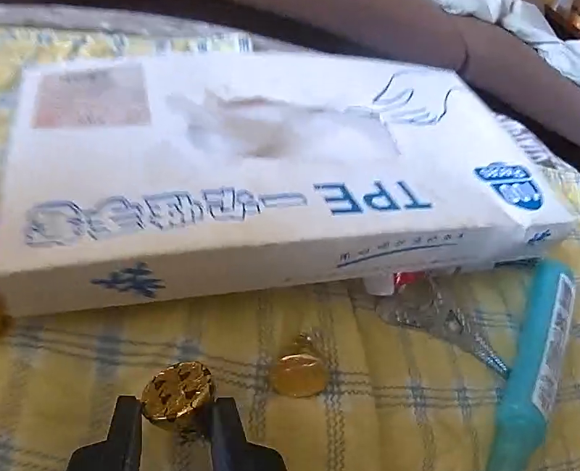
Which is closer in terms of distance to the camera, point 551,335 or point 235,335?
point 235,335

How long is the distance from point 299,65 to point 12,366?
197mm

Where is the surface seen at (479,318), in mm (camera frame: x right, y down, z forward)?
(108, 41, 231)

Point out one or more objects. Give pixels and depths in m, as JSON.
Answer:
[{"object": "gold wrapped candy", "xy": [179, 395], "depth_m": 0.116}]

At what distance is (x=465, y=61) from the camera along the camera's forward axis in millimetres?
902

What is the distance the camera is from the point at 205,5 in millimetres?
752

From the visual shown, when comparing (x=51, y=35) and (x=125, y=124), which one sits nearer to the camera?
(x=125, y=124)

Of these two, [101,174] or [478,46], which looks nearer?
[101,174]

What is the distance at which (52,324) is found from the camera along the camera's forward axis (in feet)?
0.450

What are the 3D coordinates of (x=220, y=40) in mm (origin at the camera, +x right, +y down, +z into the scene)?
(-42, -140, 295)

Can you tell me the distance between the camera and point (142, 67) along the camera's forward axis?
198 mm

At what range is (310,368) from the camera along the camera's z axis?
15.5 cm

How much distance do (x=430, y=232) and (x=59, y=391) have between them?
14.4cm

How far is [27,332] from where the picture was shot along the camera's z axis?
131mm

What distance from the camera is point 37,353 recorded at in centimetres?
12.8

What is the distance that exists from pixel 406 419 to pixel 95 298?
13.1 centimetres

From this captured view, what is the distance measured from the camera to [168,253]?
13.0 centimetres
